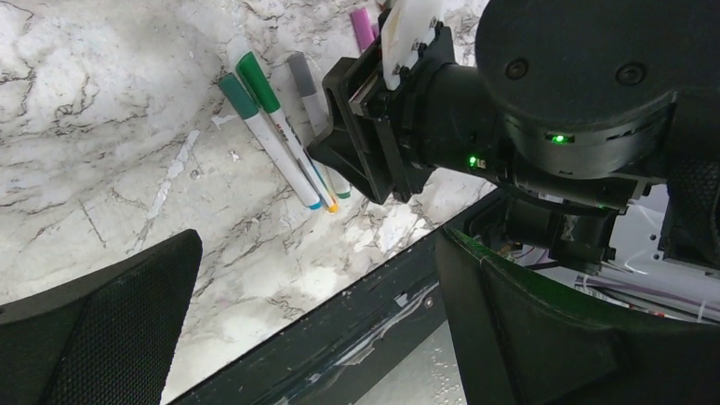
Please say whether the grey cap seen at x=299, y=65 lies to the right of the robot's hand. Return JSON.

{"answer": false}

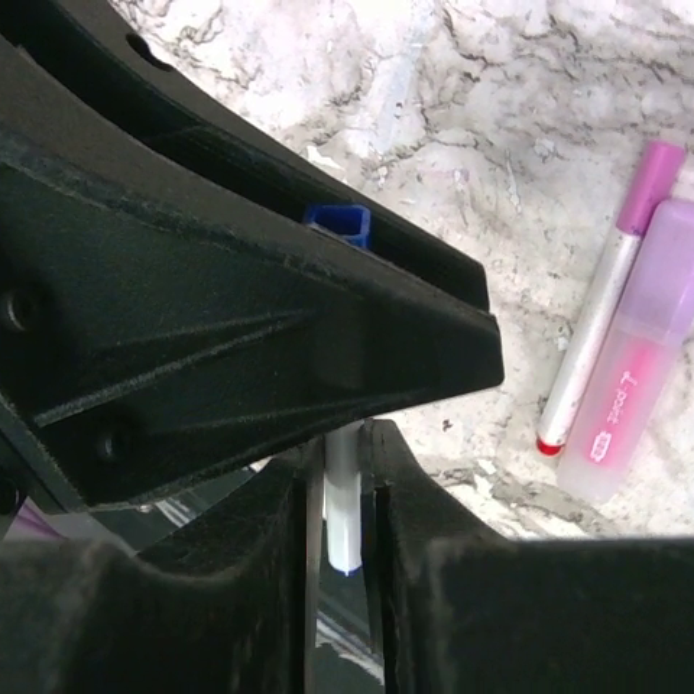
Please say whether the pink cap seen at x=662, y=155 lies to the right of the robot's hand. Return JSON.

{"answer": true}

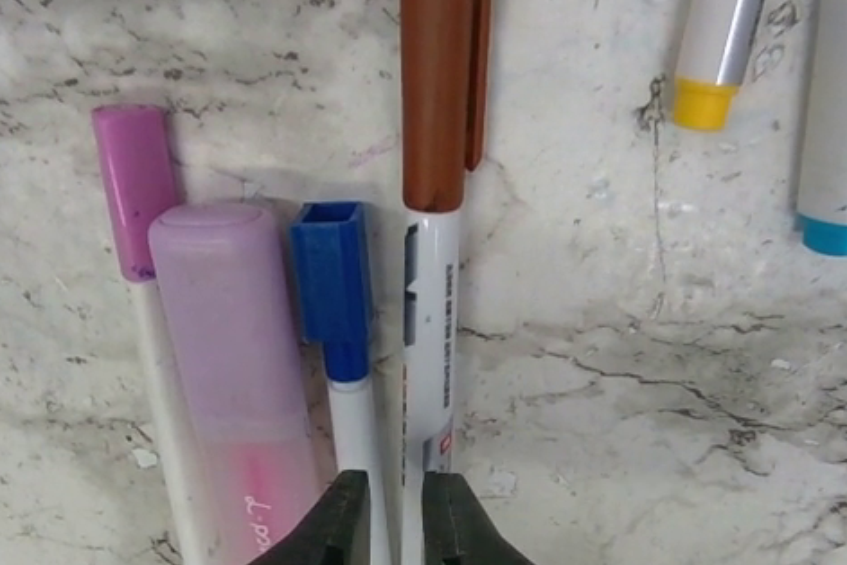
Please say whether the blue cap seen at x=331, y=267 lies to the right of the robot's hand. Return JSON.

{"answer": false}

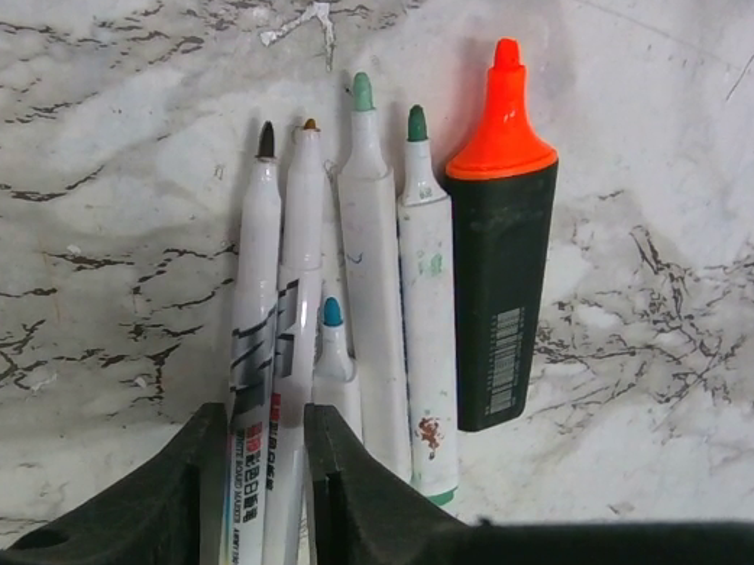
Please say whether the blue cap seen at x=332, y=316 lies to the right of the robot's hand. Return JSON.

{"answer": true}

